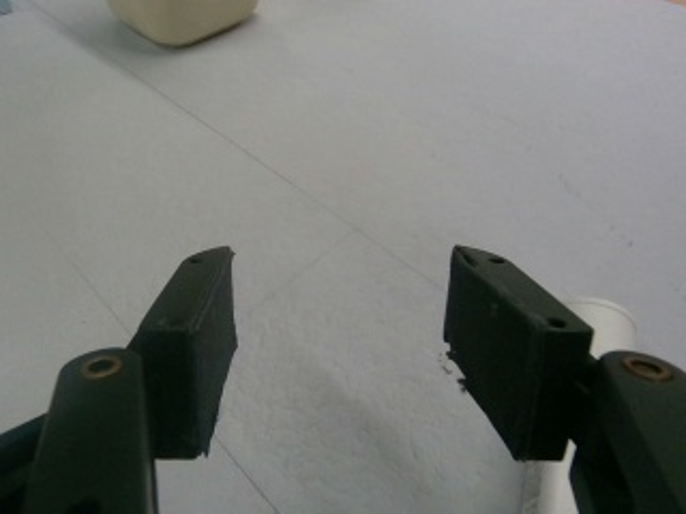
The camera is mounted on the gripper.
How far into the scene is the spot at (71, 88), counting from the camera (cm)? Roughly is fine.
Roughly 25cm.
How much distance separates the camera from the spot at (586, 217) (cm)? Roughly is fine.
The camera is 20cm from the spot at (586, 217).
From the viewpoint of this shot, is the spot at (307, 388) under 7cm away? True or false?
false
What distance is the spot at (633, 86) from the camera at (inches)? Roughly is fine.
Maybe 10in.
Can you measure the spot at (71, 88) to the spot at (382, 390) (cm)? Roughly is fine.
Just about 24cm.
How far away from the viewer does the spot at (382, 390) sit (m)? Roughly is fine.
Maybe 0.15m.
